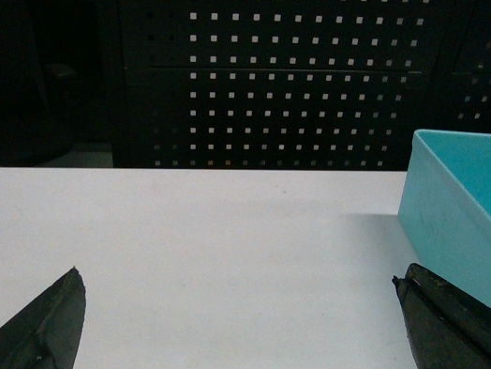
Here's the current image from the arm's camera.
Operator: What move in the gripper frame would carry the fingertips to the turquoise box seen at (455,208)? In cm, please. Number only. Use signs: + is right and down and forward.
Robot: (19.8, 9.9, 19.4)
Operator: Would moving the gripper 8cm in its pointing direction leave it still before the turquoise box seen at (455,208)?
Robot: Yep
